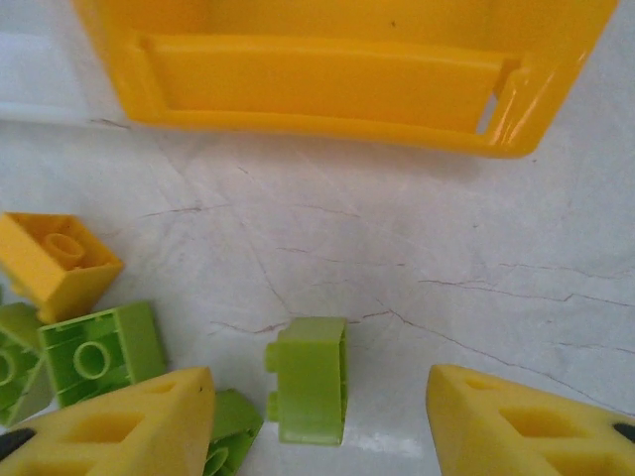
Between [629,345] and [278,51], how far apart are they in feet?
0.480

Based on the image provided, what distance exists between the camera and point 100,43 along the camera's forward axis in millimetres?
100

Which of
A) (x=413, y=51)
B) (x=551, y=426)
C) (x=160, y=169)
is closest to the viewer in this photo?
(x=551, y=426)

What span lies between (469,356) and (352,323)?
0.043m

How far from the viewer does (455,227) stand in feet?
0.451

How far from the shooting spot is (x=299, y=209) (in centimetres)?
14.6

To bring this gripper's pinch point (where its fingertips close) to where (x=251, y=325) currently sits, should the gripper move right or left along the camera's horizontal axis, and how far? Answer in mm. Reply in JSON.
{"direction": "left", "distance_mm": 25}

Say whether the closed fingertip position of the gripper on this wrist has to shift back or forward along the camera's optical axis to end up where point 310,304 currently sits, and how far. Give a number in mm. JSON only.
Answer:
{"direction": "forward", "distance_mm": 53}

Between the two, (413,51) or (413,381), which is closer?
(413,51)

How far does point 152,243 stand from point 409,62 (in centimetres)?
11.5

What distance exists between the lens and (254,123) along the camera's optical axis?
11.4 centimetres

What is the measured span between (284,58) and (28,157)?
12.9 centimetres

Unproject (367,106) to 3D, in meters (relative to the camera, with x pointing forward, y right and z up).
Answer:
(0.105, 0.015, 0.036)

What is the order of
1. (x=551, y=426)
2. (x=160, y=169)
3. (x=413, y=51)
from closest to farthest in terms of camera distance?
1. (x=551, y=426)
2. (x=413, y=51)
3. (x=160, y=169)

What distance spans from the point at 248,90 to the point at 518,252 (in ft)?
0.341

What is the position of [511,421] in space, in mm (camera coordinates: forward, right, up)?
(70, 36, -33)

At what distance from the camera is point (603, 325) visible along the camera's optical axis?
0.431 feet

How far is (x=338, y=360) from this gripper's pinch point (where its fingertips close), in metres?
0.021

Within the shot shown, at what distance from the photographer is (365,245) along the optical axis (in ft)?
0.467

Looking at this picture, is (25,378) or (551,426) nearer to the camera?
(551,426)

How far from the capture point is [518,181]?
0.134 meters

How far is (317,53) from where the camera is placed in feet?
0.321

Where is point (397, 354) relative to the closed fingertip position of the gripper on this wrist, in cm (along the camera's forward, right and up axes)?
(4.9, 2.9, -0.7)

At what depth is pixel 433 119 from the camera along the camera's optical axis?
0.342ft

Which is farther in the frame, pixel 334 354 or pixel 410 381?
pixel 410 381

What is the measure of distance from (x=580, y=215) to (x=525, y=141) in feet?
0.160

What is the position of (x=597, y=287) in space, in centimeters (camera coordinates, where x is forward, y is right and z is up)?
(13.1, 9.7, -1.6)
